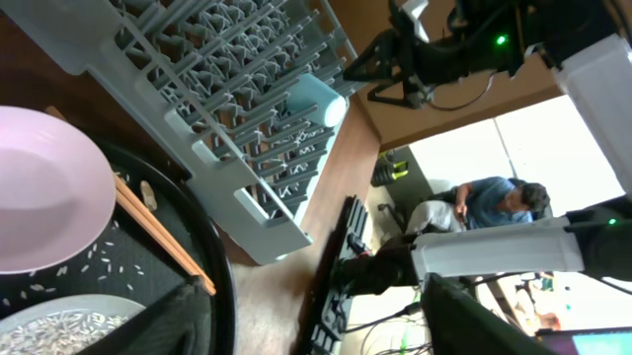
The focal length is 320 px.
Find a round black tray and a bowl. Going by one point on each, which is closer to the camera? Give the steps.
Round black tray: at (128, 248), depth ≈ 31.3 cm
Bowl: at (57, 188), depth ≈ 27.4 cm
Depths: 27.4 < 31.3
Closer to the camera: bowl
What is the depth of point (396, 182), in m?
3.186
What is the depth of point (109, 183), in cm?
27.5
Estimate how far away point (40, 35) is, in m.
0.294
